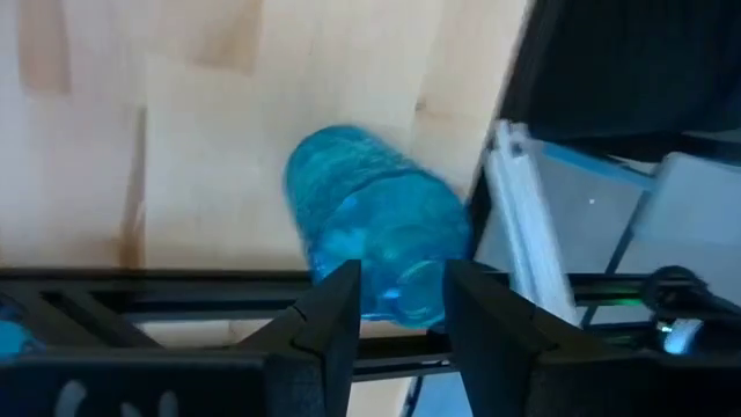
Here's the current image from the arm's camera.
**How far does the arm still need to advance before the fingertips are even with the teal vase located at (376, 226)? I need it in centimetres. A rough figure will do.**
2

